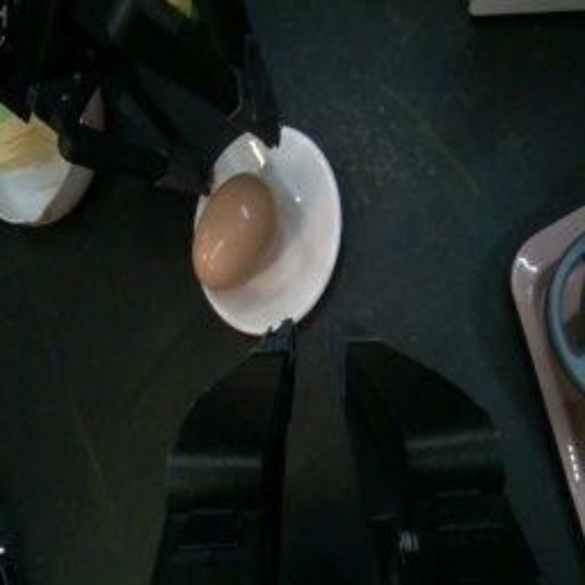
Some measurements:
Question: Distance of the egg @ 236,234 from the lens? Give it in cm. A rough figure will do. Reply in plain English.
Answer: The egg @ 236,234 appears at a camera distance of 20 centimetres.

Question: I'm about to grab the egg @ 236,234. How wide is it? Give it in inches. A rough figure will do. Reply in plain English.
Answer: The real width of the egg @ 236,234 is roughly 2 inches.

